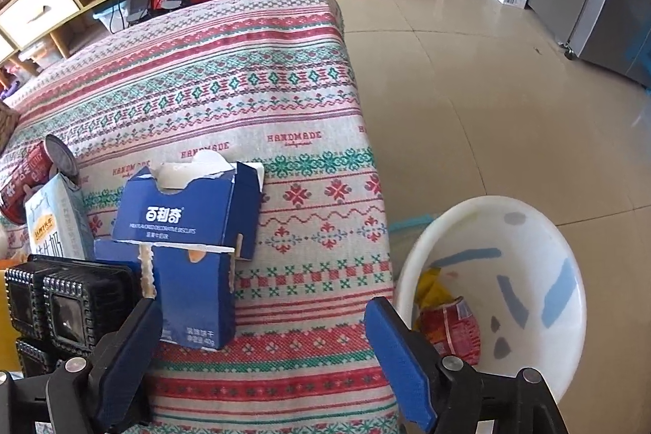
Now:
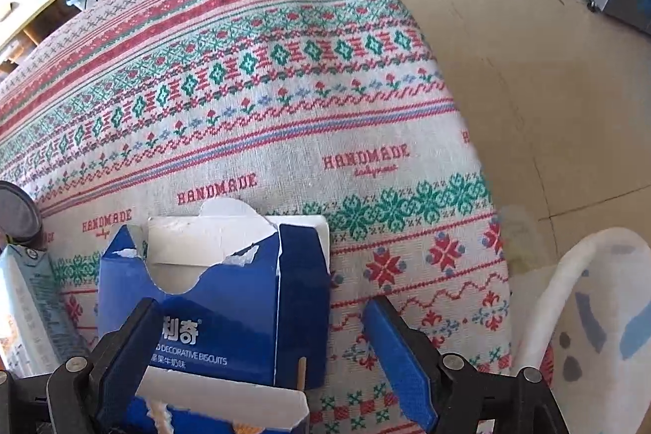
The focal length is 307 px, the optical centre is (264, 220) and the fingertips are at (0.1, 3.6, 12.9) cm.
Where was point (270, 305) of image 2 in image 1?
[226, 199]
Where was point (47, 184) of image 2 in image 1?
[87, 146]
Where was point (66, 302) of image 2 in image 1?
[90, 220]
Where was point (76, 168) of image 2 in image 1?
[112, 137]
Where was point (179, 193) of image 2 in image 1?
[182, 151]
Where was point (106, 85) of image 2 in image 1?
[140, 87]
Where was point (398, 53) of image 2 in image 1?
[328, 81]
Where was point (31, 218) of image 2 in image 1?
[71, 166]
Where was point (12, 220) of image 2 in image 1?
[61, 161]
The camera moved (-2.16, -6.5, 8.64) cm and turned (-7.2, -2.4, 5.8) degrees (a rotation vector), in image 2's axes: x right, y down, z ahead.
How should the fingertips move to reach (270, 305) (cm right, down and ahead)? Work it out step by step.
Same point in image 1: (226, 199)
Lens distortion: small
Without the rotation = (226, 199) rotated by (7.2, 2.4, -5.8) degrees = (235, 163)
Parallax in y = 163 - 305 = -142 px
Pixels from centre = 163 - 220 = -57 px
Depth = (focal length * move down - pixels from centre * move ahead) / parallax = (307 * (-6.5) - (-57) * 8.64) / (-142) = (-1995.5 - (-492.48)) / (-142) = -1503.02 / (-142) = 10.6 cm
Right of the camera = (x - centre x) * depth / focal length = (270 - 264) * 10.6 / 307 = 0.2 cm
Down from the camera = (y - centre y) * depth / focal length = (305 - 220) * 10.6 / 307 = 2.9 cm
From the fingertips = (right, down, depth) - fingertips = (0.2, 2.9, 10.6) - (0.1, 3.6, 12.9) = (0.1, -0.7, -2.3) cm
Between the fingers? maybe
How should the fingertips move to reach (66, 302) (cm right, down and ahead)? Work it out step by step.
Same point in image 1: (90, 220)
Lens distortion: too large to triangulate
Estimated depth: about 15.5 cm
Right of the camera: about -12.1 cm
Down from the camera: about 5.0 cm
From the fingertips = (right, down, depth) - fingertips = (-12.1, 5.0, 15.5) - (0.1, 3.6, 12.9) = (-12.2, 1.4, 2.6) cm
Between the fingers? no
